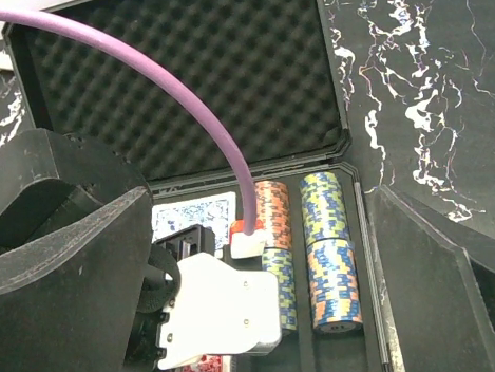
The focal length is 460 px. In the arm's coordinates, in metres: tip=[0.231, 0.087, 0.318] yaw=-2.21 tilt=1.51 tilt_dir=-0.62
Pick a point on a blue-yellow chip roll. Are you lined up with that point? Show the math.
Blue-yellow chip roll: at (279, 254)
Going straight down, the gripper lands at: (363, 355)
Offset right in the picture ≈ -0.058 m
Offset up in the picture ≈ 0.080 m
Picture right, in the arm's axes = (cos(yaw), sin(yaw)) = (cos(-2.21), sin(-2.21)) = (-0.597, -0.803)
Picture up, in the arm's axes = (-sin(yaw), cos(yaw)) = (0.803, -0.597)
Move = offset right × picture right + offset up × picture up = -0.058 × (-0.597, -0.803) + 0.080 × (0.803, -0.597) = (0.099, -0.001) m
Goal = tip + move = (0.231, 0.087) + (0.099, -0.001) = (0.330, 0.086) m
Length of the move = √(0.099² + (-0.001)²) = 0.099 m
Lined up (within 0.02 m)? 0.099 ≥ 0.02, so no
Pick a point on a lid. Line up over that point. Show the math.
Lid: at (226, 20)
Going straight down, the gripper lands at: (363, 355)
Offset right in the picture ≈ -0.082 m
Offset up in the picture ≈ 0.293 m
Picture right, in the arm's axes = (cos(yaw), sin(yaw)) = (cos(-2.21), sin(-2.21)) = (-0.597, -0.803)
Picture up, in the arm's axes = (-sin(yaw), cos(yaw)) = (0.803, -0.597)
Move = offset right × picture right + offset up × picture up = -0.082 × (-0.597, -0.803) + 0.293 × (0.803, -0.597) = (0.284, -0.109) m
Goal = tip + move = (0.231, 0.087) + (0.284, -0.109) = (0.515, -0.022) m
Length of the move = √(0.284² + (-0.109)²) = 0.304 m
Lined up before moving (within 0.02 m)? 0.304 ≥ 0.02, so no
